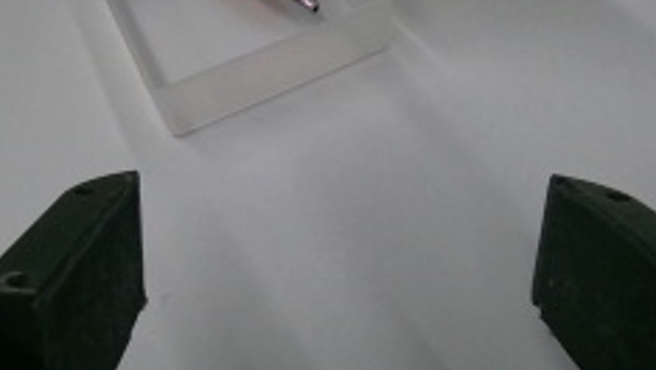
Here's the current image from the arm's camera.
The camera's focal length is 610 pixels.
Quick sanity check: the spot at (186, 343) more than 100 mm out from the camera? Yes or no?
yes
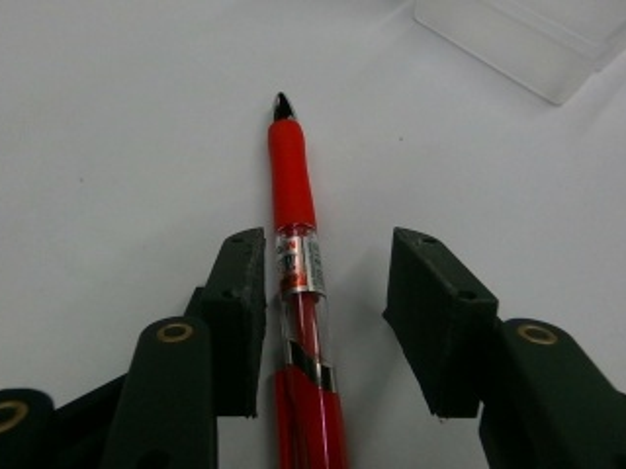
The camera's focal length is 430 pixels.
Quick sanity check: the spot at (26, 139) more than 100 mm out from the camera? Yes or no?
yes
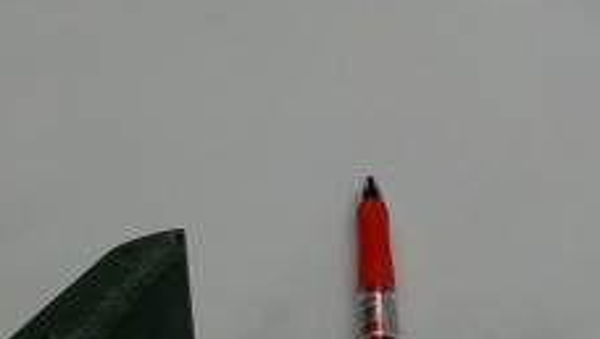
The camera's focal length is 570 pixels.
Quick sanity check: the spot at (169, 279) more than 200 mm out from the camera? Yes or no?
no
